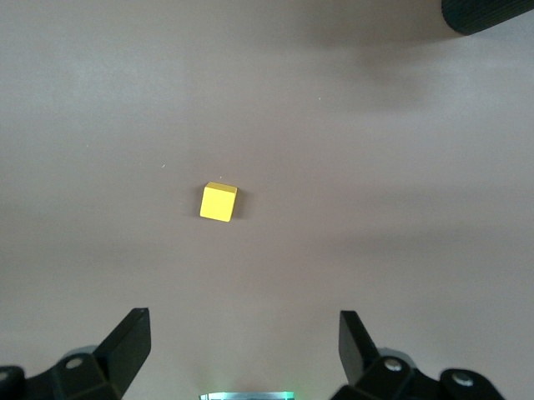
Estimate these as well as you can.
[INFO] the yellow block at (219, 196) along-axis offset from fingertips: 35.6 centimetres
[INFO] the yellow block at (219, 196) side-to-side offset from the gripper axis: 6.4 centimetres left
[INFO] Image-frame vertical shift to point the jaws at the yellow block at (219, 196): up
